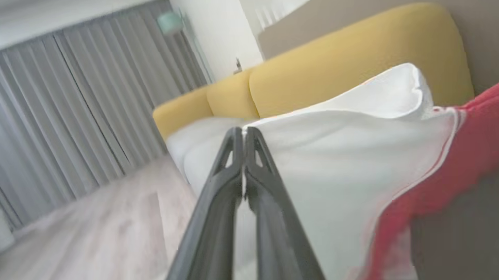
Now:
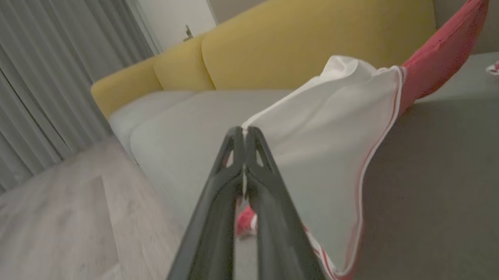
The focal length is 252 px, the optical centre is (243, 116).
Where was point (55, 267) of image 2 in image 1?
[116, 269]
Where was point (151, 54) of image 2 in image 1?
[205, 83]
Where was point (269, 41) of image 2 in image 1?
[309, 81]
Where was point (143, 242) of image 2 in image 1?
hidden
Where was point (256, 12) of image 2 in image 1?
[297, 54]
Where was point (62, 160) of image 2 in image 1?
[124, 174]
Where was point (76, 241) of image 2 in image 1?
[133, 248]
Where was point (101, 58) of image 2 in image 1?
[162, 86]
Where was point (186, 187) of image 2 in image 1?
hidden
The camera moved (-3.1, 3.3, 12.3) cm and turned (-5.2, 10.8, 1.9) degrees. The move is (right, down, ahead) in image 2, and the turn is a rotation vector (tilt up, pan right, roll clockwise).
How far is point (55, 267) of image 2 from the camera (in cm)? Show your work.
Match in image 1: (116, 269)
Lens distortion: too large to triangulate
Depth by eye ≈ 105.4 cm
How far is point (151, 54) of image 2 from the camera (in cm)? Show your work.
Match in image 1: (205, 83)
Lens distortion: small
Without the rotation = (205, 83) rotated by (5.2, -10.8, -1.9) degrees = (152, 59)
Shift in y = 59 - 54 = 5 px, too small to triangulate
Depth by eye ≈ 336.2 cm
